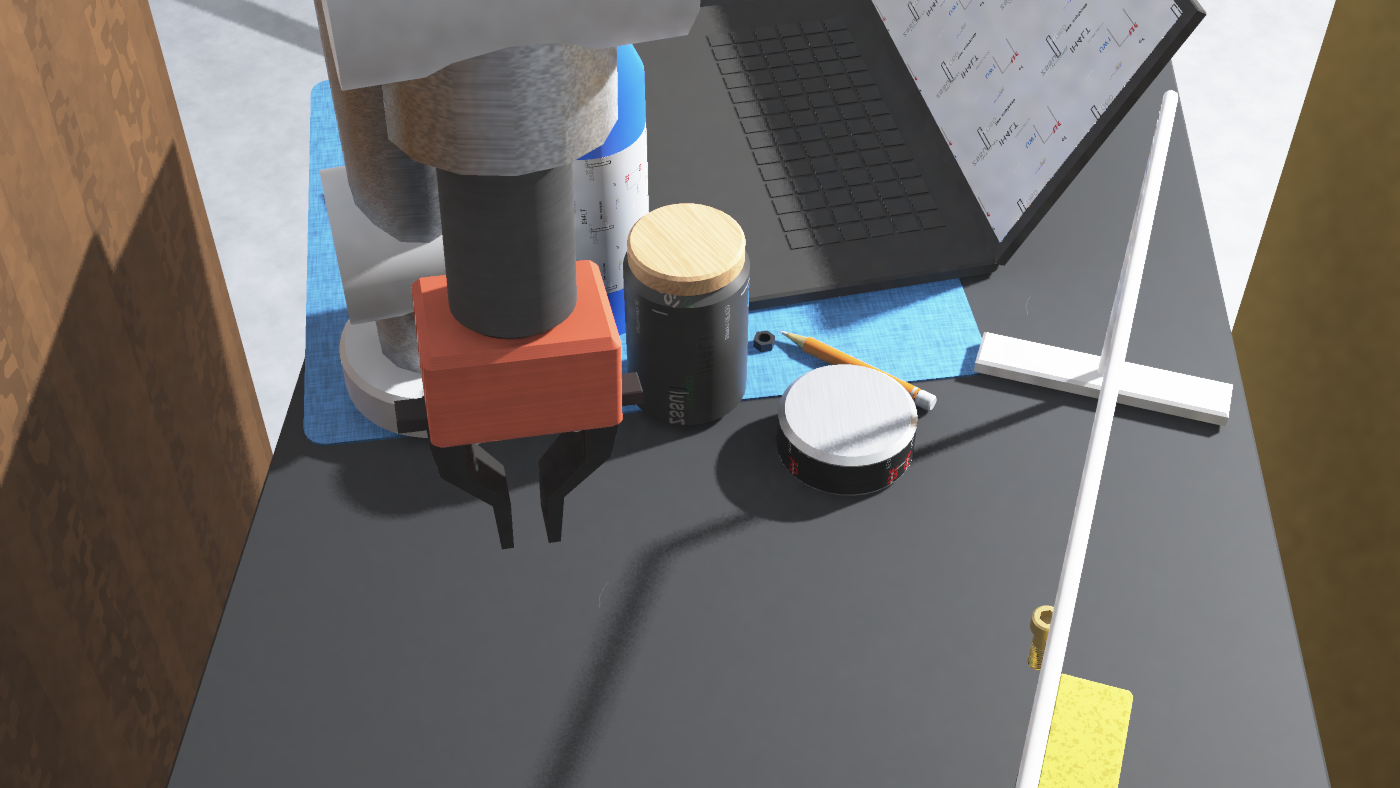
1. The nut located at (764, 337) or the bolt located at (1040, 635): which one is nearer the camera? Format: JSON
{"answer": "bolt"}
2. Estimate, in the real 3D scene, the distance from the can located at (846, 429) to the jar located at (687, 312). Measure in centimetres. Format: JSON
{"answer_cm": 12.1}
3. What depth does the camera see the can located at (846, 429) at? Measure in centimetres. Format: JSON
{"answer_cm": 101.3}
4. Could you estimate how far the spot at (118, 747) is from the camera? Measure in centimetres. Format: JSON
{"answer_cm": 149.9}
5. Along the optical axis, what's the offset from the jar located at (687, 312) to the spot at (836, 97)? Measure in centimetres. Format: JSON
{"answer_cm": 29.5}
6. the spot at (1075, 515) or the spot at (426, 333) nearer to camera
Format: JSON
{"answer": "spot at (426, 333)"}
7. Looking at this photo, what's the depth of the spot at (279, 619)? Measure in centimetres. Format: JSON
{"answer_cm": 95.9}
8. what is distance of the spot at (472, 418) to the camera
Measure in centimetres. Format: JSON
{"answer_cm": 55.6}
